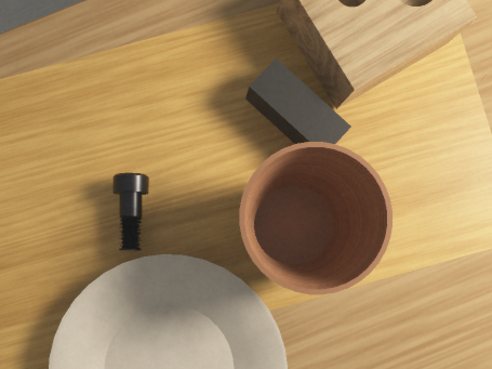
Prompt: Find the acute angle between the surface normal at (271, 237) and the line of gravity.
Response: 0°

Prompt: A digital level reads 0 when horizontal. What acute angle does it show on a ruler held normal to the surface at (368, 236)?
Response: 10°

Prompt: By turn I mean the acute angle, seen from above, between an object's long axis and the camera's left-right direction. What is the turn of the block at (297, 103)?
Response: 42°

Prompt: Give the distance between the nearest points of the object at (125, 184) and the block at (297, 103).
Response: 9.0 cm

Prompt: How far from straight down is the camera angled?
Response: 9°

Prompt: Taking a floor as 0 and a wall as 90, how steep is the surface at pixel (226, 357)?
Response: 1°

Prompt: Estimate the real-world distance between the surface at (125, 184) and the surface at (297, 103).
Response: 12.6 cm

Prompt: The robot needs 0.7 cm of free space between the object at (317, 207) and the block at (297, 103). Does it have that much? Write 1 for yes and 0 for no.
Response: 1

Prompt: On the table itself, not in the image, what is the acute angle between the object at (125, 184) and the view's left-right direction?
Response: 90°

